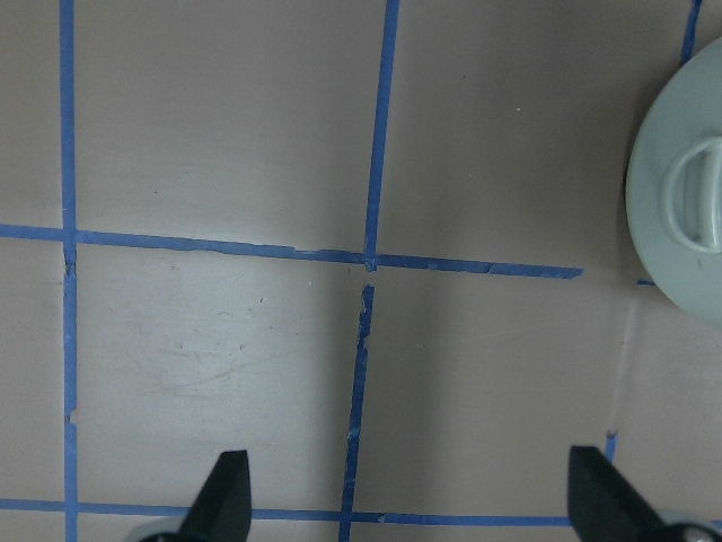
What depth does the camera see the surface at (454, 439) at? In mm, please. 471 millimeters.
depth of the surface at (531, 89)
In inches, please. 16.5 inches.
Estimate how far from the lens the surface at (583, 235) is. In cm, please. 44.5 centimeters.
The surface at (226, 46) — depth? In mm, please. 396 millimeters.
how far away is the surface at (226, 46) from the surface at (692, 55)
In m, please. 0.373 meters.
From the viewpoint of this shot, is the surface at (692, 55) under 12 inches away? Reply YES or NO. NO.
